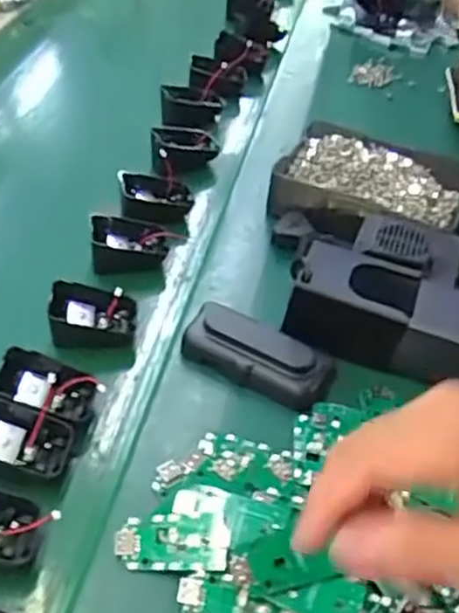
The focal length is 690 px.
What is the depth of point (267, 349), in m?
0.485
